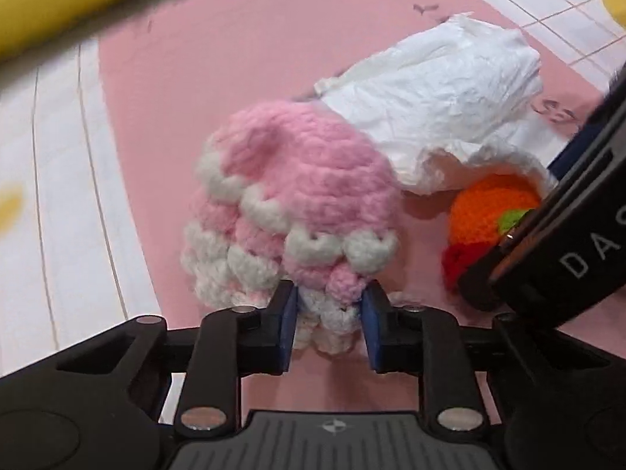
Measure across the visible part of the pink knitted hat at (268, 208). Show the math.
True span: about 7.0 cm
Edges: (198, 177), (389, 262)
Span in the image = sqrt((389 - 198)^2 + (262 - 177)^2) = 209 px
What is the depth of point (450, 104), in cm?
17.3
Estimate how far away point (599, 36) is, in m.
0.29
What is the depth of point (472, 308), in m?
0.17
